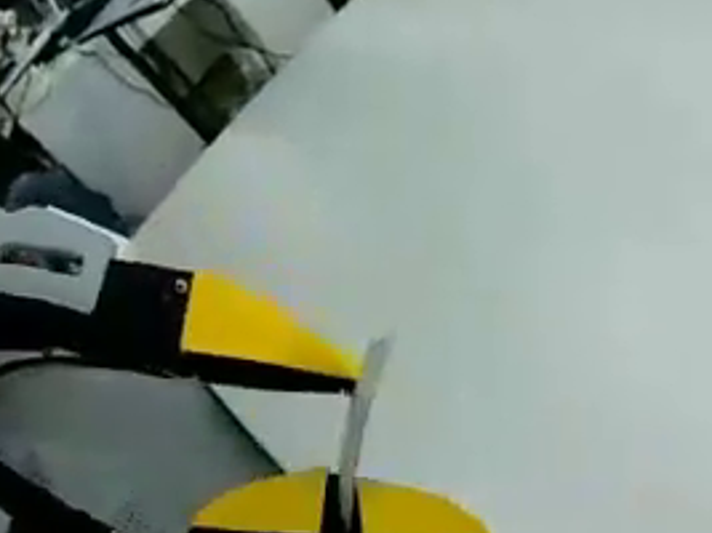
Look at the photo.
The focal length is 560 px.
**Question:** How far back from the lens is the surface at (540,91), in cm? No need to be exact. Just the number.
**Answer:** 29

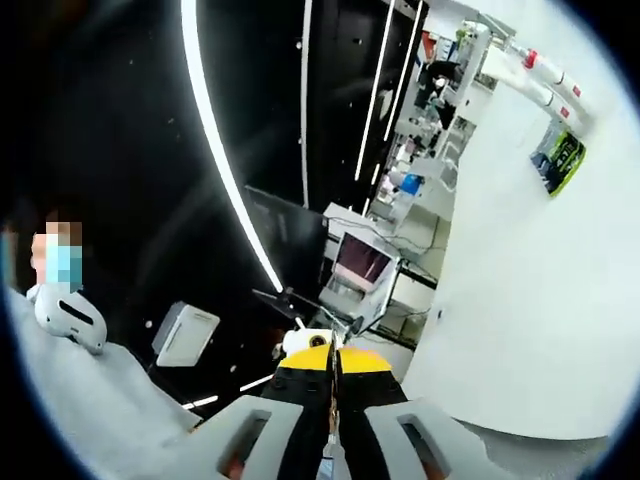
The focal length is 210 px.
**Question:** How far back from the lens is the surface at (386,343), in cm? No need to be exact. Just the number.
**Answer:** 170

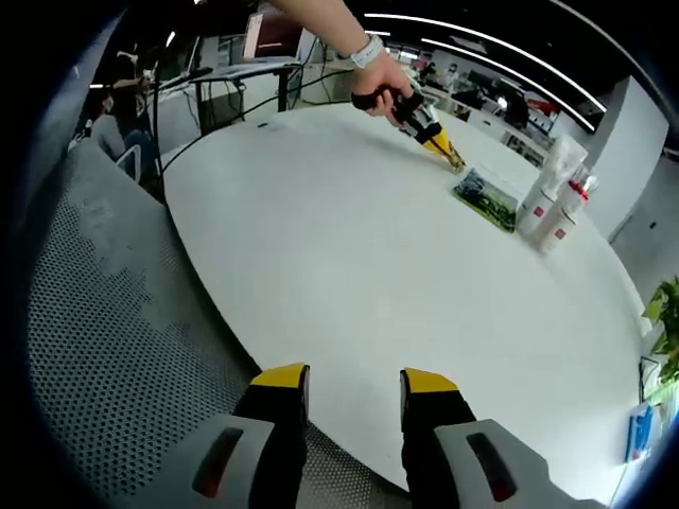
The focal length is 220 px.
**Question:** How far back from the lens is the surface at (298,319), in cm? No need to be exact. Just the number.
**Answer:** 15

